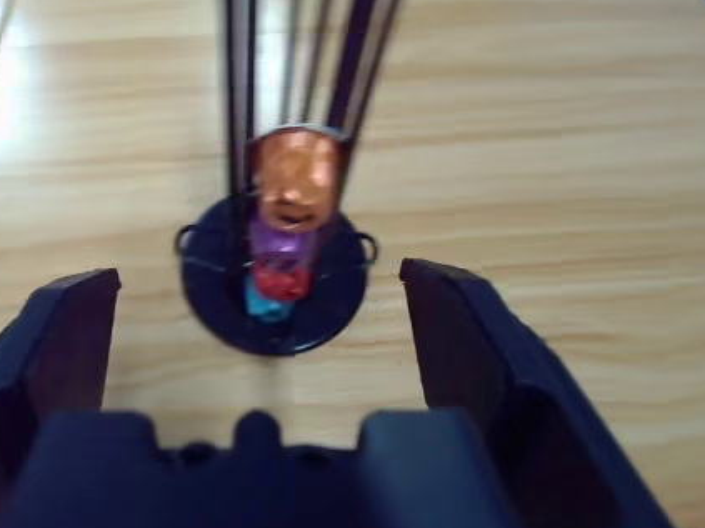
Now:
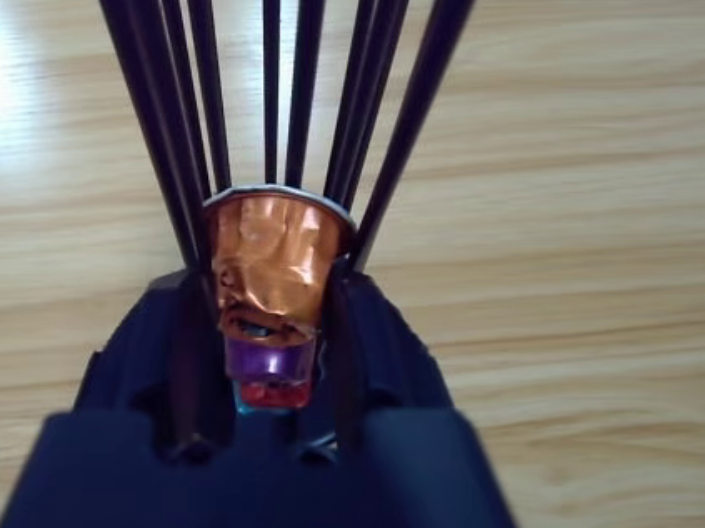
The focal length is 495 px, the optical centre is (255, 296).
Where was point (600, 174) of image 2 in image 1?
[544, 147]
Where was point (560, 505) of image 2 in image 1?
hidden
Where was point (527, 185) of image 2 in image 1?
[484, 155]
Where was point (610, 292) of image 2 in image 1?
[547, 238]
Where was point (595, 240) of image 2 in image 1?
[537, 199]
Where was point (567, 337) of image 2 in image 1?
[512, 272]
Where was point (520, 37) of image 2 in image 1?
[483, 36]
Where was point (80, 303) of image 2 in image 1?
[118, 240]
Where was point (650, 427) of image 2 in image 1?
[575, 340]
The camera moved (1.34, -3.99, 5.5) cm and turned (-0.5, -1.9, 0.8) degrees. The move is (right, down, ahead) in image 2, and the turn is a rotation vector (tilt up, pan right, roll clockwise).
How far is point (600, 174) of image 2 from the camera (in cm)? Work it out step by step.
Same point in image 1: (544, 147)
Lens distortion: small
Without the rotation = (544, 147) rotated by (0.5, 1.9, -0.8) degrees = (565, 135)
Shift in y = 135 - 174 = -39 px
Pixels from centre = 135 - 296 = -161 px
Depth = (focal length * move down - pixels from centre * move ahead) / shift = (495 * (-3.99) - (-161) * 5.5) / (-39) = (-1975.05 - (-885.5)) / (-39) = -1089.55 / (-39) = 27.9 cm
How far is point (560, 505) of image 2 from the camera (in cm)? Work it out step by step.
Same point in image 1: hidden, so can't triangulate
Depth by eye ~ 21.2 cm
